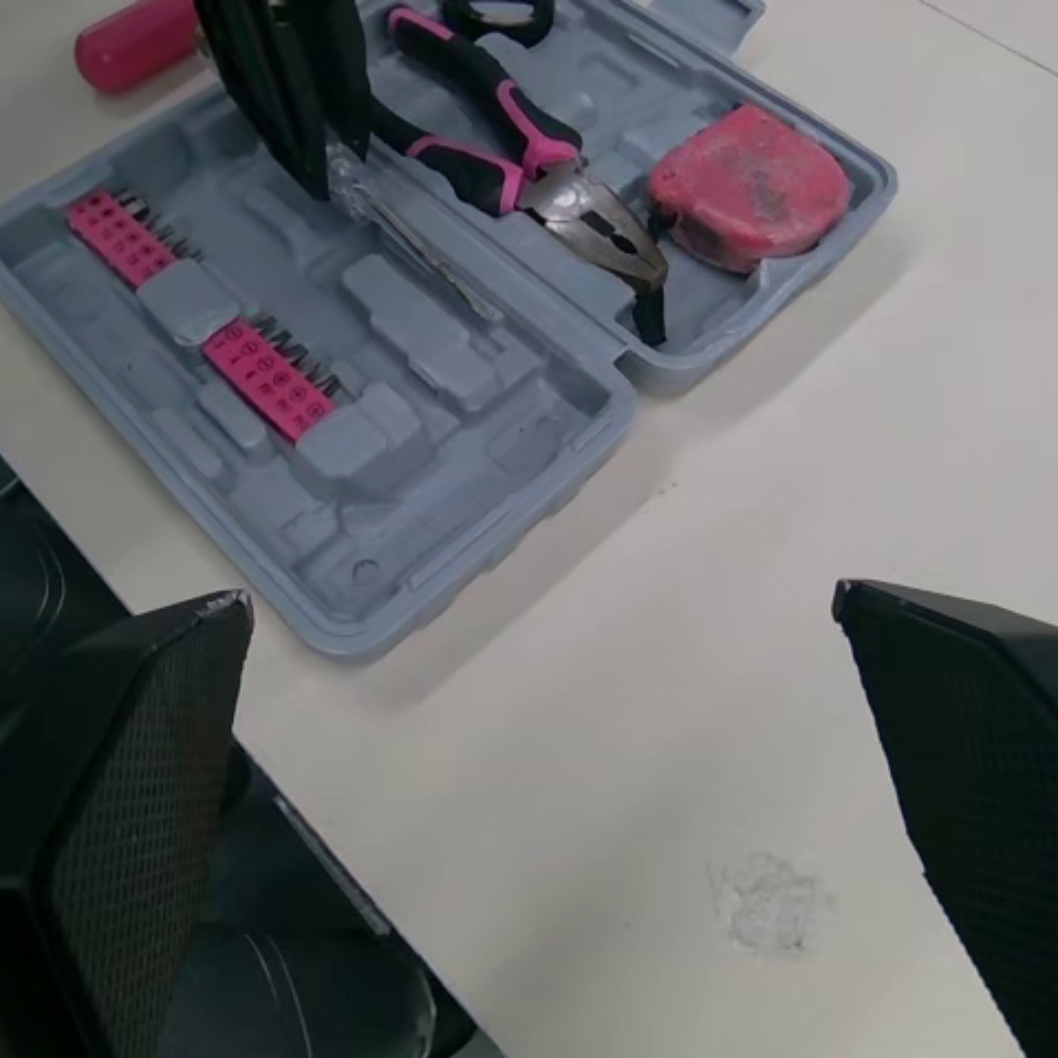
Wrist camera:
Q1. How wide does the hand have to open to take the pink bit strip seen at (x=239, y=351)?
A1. around 1.7 cm

